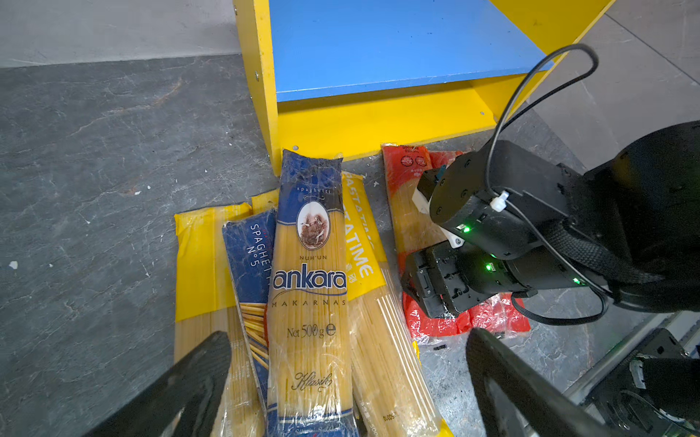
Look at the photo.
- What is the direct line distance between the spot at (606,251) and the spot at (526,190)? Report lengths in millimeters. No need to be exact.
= 57
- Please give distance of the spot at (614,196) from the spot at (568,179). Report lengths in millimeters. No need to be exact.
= 28
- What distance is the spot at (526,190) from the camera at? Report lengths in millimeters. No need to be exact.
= 143
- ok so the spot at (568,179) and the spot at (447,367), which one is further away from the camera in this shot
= spot at (447,367)
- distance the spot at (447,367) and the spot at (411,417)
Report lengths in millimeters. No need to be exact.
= 111
